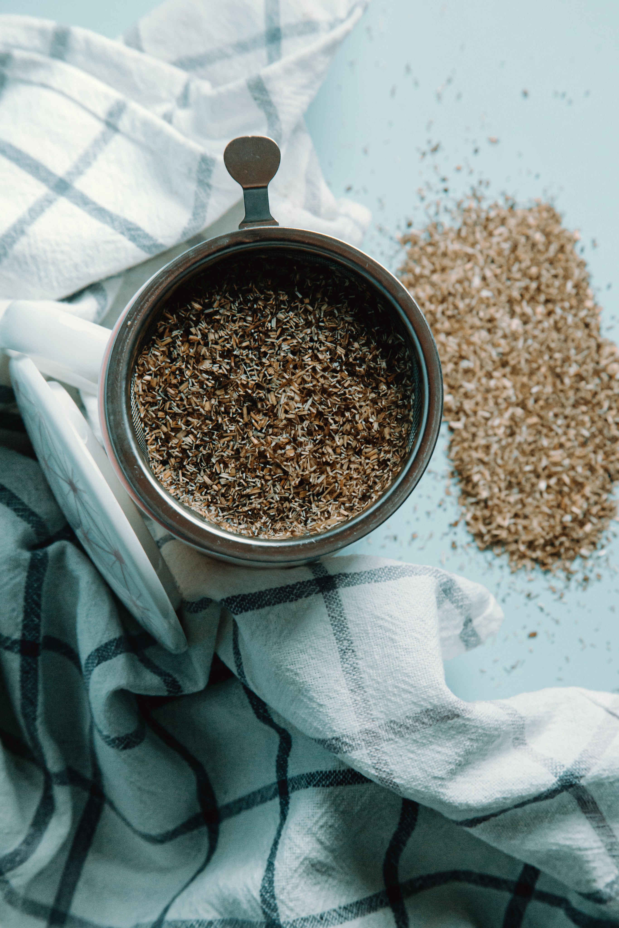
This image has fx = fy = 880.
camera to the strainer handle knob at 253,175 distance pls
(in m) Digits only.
0.206

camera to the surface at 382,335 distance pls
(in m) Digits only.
0.221

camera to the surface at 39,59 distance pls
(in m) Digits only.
0.263

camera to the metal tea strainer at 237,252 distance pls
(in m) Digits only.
0.209

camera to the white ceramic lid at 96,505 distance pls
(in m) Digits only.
0.208

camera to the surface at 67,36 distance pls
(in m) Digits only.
0.266

